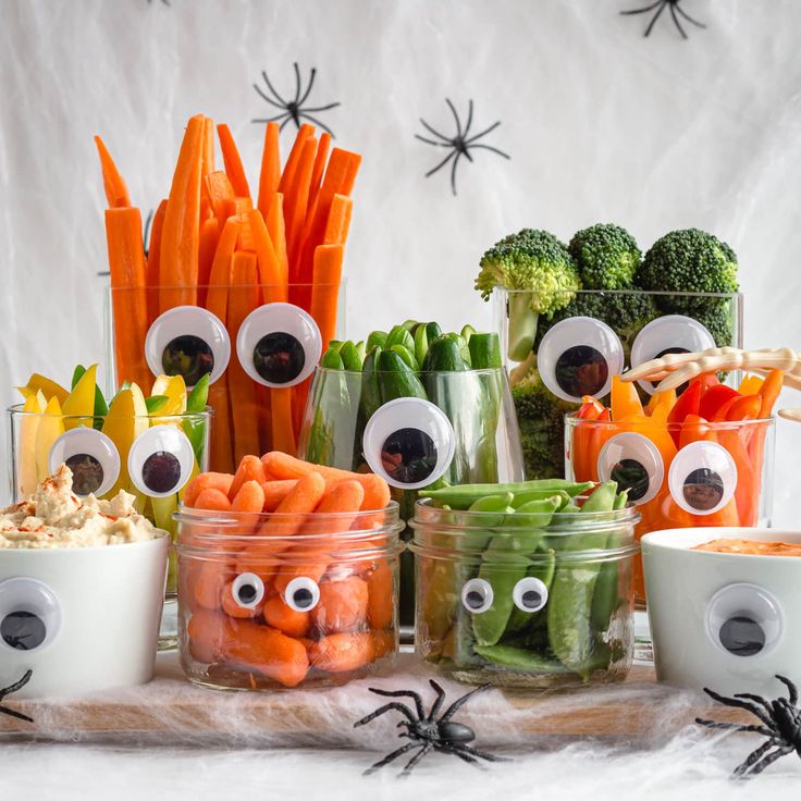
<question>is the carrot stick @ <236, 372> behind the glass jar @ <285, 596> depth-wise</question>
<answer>Yes</answer>
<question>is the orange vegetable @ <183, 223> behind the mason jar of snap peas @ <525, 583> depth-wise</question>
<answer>Yes</answer>
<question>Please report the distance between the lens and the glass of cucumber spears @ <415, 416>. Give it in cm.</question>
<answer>Around 86 centimeters</answer>
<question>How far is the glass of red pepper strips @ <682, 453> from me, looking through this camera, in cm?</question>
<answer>Around 87 centimeters</answer>
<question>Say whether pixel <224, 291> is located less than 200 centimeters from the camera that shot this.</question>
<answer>Yes</answer>
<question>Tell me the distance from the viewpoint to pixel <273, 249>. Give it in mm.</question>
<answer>Around 999 millimeters</answer>
